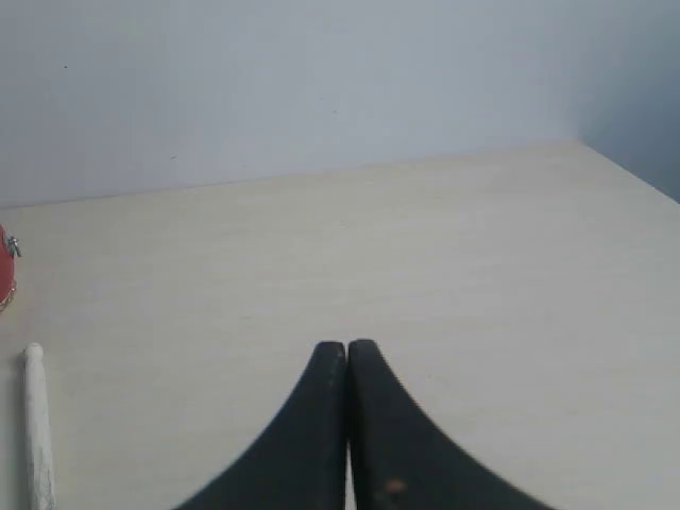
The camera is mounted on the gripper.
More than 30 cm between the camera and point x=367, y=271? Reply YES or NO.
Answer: YES.
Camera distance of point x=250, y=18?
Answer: About 58.8 cm.
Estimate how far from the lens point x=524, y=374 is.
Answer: About 36.8 cm.
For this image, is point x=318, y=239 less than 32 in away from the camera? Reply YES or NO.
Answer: YES.
